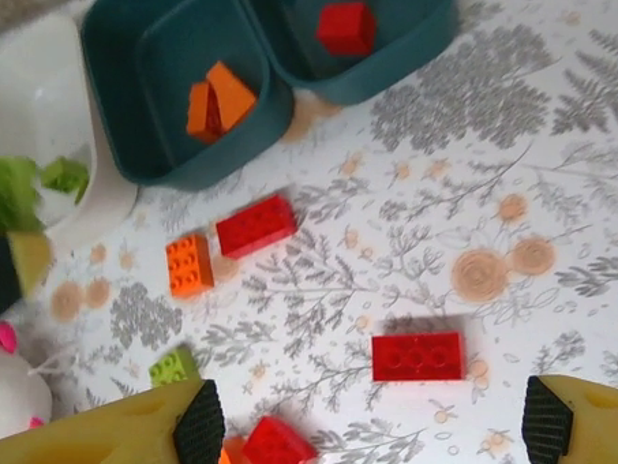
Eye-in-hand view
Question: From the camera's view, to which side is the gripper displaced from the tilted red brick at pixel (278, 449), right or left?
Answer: right

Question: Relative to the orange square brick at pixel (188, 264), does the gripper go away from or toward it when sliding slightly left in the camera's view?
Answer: toward

